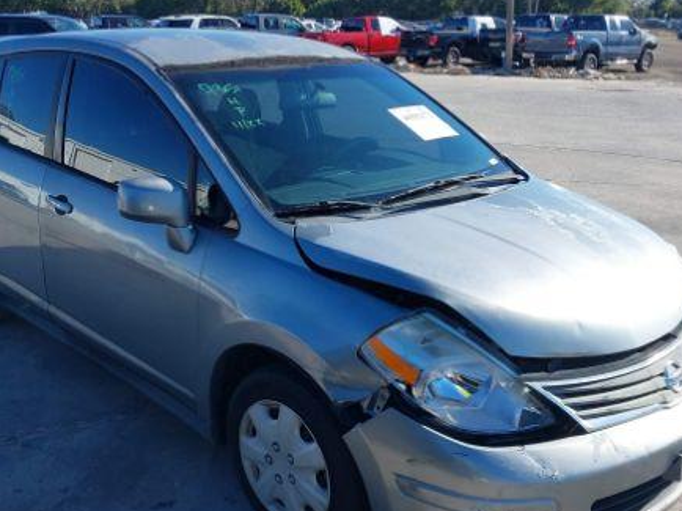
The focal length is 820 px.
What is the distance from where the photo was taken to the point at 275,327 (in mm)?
2794

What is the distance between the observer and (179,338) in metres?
3.31

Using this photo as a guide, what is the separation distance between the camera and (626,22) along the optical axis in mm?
30985

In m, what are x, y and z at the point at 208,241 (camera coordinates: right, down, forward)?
(-0.51, -0.05, 3.16)

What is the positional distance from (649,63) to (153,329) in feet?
104

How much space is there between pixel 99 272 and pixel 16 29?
52.2 ft

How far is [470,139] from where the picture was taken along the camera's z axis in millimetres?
4198

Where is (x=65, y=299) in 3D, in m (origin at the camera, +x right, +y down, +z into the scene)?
(-1.37, 0.22, 4.02)

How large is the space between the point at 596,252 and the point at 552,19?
31.1m

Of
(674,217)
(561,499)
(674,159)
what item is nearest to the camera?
(561,499)

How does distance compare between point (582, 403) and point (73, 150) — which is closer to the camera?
point (582, 403)

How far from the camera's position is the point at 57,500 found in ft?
10.8

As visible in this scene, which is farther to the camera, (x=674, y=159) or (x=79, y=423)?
(x=674, y=159)

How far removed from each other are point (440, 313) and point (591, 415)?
55 centimetres

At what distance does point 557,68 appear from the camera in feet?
102

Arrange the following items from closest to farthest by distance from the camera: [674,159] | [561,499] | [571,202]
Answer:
[561,499], [571,202], [674,159]

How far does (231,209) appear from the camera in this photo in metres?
3.12

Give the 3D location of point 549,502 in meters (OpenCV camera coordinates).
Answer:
(0.62, 0.73, 2.44)

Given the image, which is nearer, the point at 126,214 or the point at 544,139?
the point at 126,214

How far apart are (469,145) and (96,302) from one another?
195cm

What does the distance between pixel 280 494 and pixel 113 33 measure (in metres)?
2.47

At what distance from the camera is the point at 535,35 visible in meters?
30.6

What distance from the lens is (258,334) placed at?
287 cm
